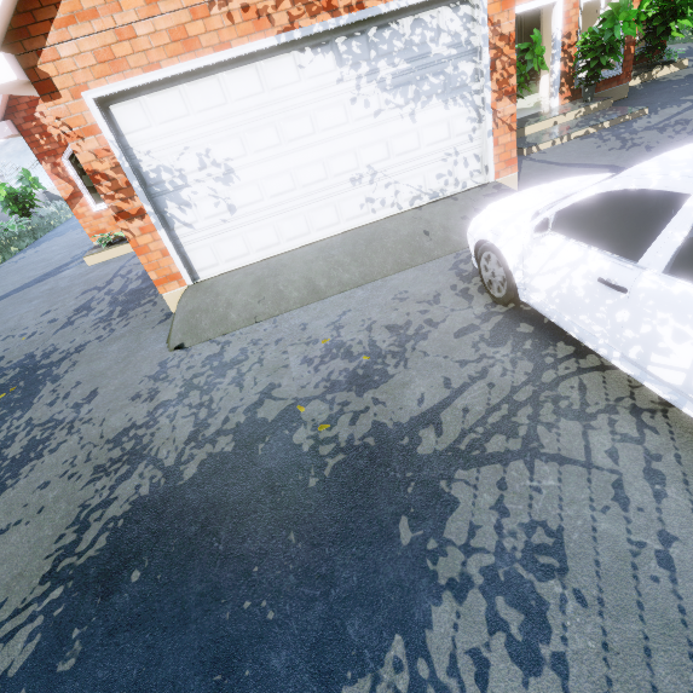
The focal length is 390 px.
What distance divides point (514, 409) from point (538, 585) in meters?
1.23

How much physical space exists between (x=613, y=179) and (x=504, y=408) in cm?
171

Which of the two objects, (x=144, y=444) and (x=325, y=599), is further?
(x=144, y=444)

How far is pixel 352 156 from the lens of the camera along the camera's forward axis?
18.6 feet

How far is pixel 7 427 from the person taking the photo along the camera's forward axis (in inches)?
184

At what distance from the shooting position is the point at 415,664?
73.6 inches

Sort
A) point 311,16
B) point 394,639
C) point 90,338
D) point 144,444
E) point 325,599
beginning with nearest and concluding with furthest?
point 394,639 < point 325,599 < point 144,444 < point 311,16 < point 90,338

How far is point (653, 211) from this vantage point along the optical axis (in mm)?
3179

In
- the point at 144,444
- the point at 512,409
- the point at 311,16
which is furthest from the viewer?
the point at 311,16

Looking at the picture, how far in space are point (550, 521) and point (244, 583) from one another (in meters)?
1.86

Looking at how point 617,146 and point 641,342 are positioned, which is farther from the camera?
point 617,146

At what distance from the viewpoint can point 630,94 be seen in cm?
1013

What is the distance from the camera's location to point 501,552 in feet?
7.07

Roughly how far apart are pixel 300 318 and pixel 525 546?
3524 mm

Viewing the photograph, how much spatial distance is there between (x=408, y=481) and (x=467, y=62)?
580 centimetres

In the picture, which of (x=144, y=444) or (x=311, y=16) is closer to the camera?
(x=144, y=444)

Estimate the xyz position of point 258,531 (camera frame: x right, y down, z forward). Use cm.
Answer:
(-60, 126, 267)

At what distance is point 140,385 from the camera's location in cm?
465

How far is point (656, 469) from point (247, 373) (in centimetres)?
357

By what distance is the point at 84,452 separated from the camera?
12.8 ft

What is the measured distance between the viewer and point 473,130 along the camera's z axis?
19.3ft

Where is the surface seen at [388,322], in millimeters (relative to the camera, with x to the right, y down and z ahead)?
(480, -275, 4325)

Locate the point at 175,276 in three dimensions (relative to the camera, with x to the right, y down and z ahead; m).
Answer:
(-2.55, -1.06, 5.87)
